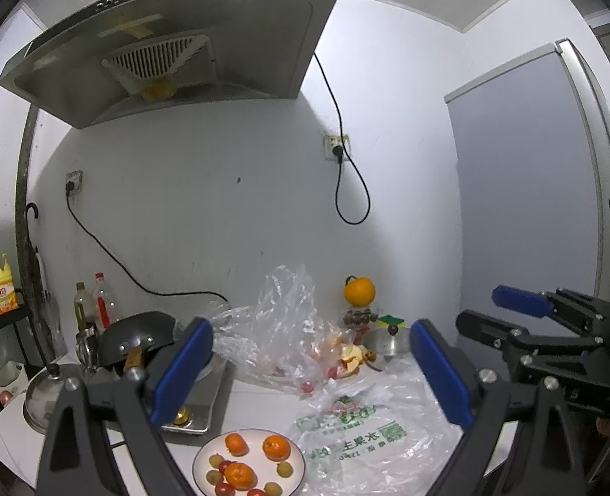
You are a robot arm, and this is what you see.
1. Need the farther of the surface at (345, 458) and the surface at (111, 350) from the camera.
The surface at (111, 350), by depth.
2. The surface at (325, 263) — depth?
Approximately 33.3 in.
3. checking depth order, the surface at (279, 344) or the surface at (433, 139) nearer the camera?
Going with the surface at (279, 344).
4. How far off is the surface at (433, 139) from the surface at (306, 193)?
Somewhere around 23.8 in.
